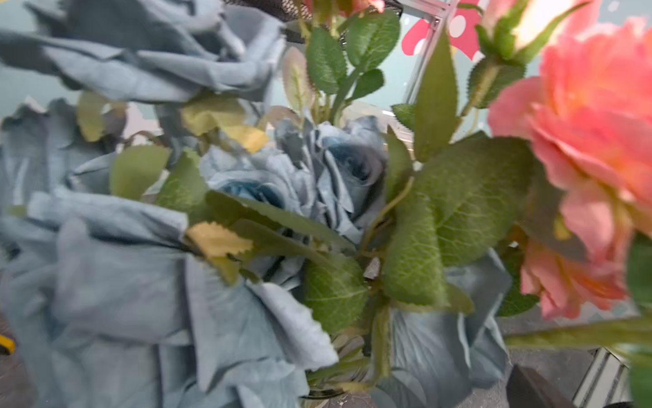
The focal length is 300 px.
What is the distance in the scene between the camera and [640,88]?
6.5 cm

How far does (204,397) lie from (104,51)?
8.4cm

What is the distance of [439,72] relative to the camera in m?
0.147

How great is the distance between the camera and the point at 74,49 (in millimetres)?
84

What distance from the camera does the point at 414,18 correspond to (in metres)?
0.778

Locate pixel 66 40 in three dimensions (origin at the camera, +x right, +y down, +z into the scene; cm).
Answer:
(-6.4, -3.8, 8.5)

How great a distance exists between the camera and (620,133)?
64 millimetres

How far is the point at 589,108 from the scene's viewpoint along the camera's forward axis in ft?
0.222

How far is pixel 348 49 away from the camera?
21.6cm

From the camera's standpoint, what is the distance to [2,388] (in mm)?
349

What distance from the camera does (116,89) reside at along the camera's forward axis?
0.285ft

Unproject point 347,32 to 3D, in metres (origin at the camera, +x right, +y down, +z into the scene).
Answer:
(0.017, -0.111, 0.215)

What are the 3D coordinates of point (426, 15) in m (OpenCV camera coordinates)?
(0.265, -0.454, 0.782)
